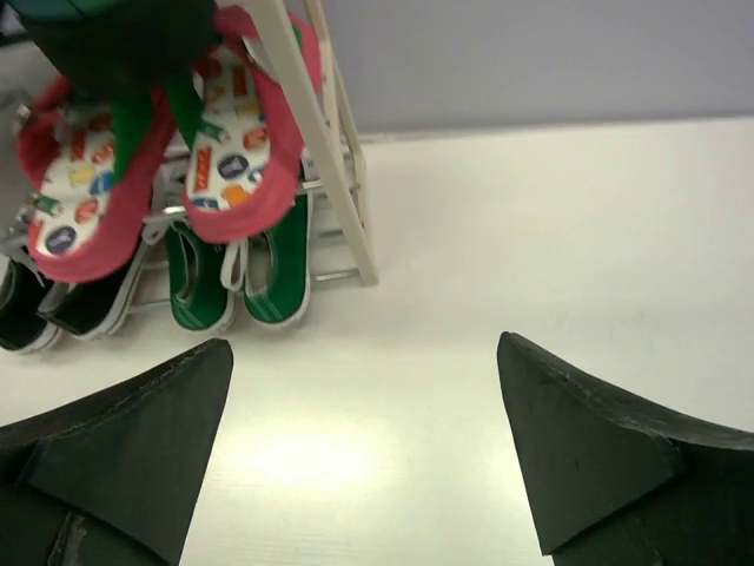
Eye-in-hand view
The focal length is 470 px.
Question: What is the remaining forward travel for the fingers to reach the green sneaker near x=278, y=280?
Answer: 22.1 cm

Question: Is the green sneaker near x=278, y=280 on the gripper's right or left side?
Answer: Left

